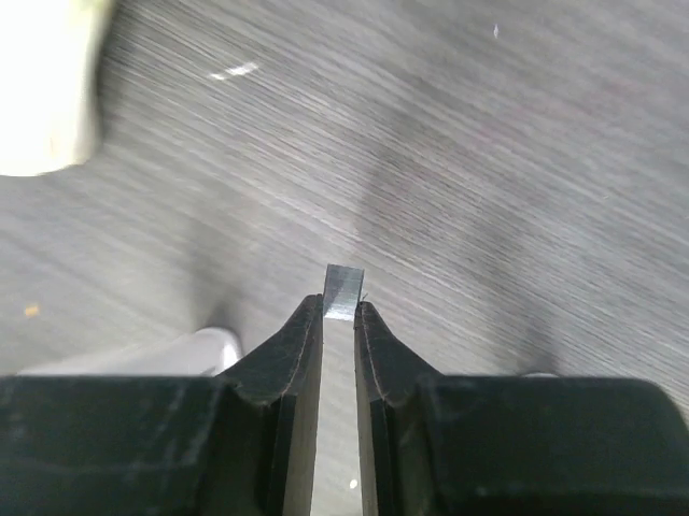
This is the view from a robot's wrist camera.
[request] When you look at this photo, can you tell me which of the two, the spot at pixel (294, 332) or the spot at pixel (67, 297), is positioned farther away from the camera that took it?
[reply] spot at pixel (67, 297)
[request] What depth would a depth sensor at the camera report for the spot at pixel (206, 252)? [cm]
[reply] 22.3
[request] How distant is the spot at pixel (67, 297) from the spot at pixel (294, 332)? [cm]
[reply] 20.9
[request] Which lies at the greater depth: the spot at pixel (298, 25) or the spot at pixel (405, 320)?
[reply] spot at pixel (405, 320)
